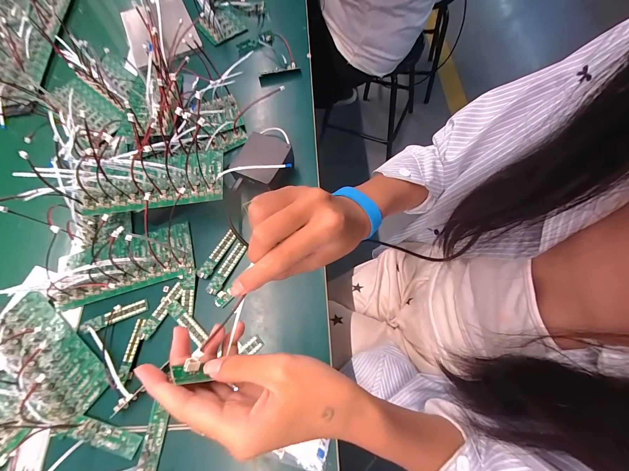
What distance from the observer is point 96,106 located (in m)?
0.527

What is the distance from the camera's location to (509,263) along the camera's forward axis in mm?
280

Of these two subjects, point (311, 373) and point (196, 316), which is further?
point (196, 316)

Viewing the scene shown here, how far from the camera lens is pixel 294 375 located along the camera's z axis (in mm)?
172

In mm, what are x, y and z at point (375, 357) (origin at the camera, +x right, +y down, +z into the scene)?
(97, 193, 440)

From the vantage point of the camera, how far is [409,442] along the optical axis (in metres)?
0.205

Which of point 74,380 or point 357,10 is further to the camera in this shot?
point 357,10

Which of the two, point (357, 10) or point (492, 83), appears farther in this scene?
point (492, 83)

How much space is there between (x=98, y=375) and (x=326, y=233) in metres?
0.377

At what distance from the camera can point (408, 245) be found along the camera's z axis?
21.89 inches

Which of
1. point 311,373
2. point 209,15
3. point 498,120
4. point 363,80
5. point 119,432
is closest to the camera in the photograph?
point 311,373

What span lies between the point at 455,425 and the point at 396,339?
20.9cm

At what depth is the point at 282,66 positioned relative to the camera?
21.53 inches

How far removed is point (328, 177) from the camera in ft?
4.071

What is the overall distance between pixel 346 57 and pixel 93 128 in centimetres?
65.9

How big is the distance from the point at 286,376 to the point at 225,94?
1.623ft

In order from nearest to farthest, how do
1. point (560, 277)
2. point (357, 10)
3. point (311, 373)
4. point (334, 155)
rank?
point (311, 373)
point (560, 277)
point (357, 10)
point (334, 155)

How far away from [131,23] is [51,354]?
0.651 m

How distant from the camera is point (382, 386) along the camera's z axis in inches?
16.94

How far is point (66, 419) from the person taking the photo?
0.334 metres

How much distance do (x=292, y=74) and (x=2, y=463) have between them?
692 millimetres

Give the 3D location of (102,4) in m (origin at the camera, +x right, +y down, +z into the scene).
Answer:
(-0.804, -0.879, 1.055)

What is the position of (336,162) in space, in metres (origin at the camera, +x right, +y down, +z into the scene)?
(0.097, -0.319, 1.212)
